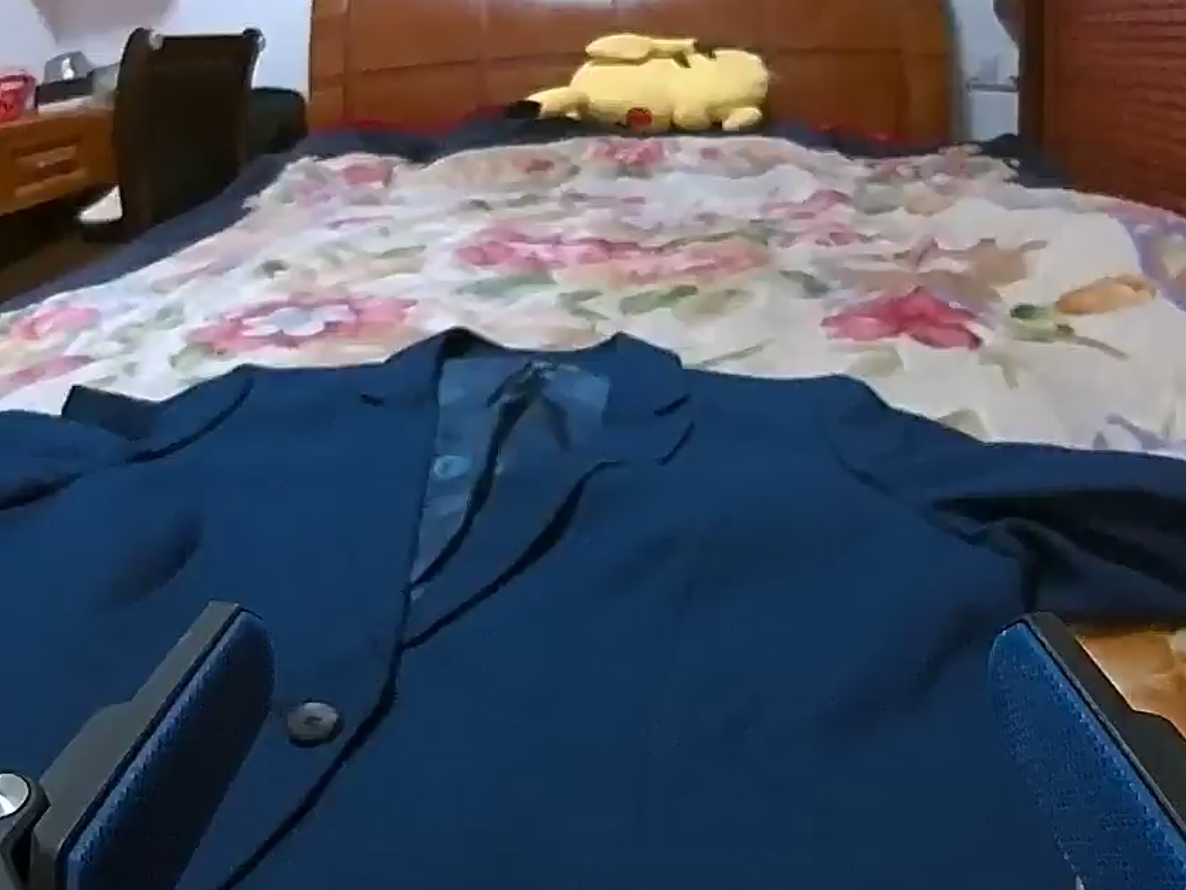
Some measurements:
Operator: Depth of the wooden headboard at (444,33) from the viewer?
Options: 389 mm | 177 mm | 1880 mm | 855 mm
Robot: 1880 mm
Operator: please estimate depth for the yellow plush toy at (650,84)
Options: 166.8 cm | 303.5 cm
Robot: 166.8 cm
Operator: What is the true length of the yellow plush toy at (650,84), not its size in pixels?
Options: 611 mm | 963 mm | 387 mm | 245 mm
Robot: 387 mm
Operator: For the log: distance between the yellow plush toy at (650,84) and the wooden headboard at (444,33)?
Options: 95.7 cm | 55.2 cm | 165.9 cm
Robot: 55.2 cm
